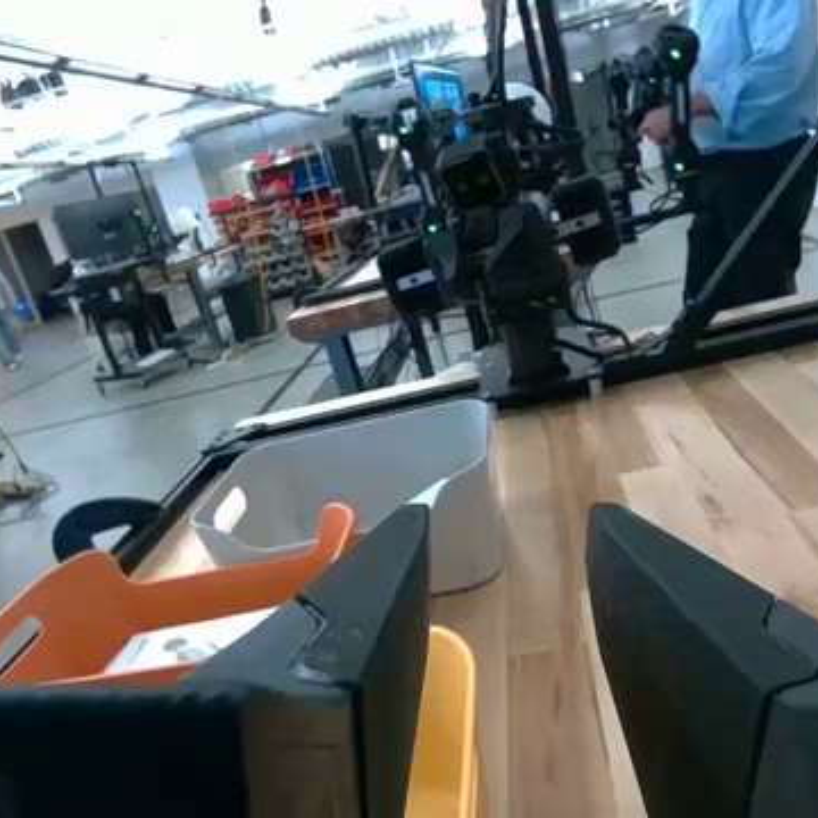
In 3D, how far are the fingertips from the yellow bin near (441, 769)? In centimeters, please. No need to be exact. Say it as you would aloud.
twenty-four centimetres

